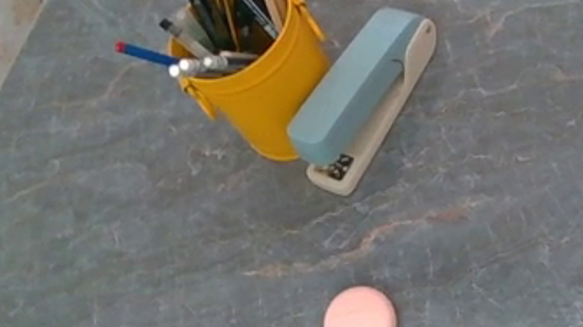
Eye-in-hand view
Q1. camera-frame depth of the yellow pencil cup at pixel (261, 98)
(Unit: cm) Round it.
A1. ~48 cm

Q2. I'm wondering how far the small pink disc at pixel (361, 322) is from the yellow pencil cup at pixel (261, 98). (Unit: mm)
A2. ~169 mm

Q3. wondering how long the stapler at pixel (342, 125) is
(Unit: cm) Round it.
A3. ~15 cm

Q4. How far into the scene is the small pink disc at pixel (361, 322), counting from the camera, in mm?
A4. ~449 mm

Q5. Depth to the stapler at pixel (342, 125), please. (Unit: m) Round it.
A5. ~0.48 m

